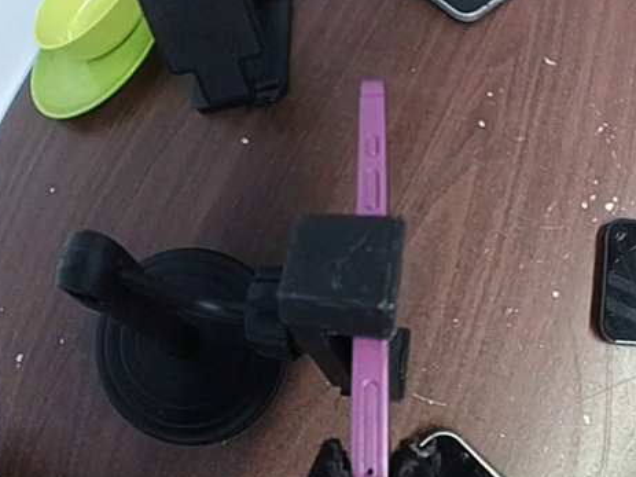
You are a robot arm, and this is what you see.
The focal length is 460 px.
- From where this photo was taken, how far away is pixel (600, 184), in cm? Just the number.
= 23.1
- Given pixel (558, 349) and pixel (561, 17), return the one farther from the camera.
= pixel (561, 17)
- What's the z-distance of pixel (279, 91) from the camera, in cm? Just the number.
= 28.6
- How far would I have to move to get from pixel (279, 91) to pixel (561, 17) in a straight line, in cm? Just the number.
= 20.0
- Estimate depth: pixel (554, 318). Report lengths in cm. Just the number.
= 22.4
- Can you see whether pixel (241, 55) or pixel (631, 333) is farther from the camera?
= pixel (241, 55)
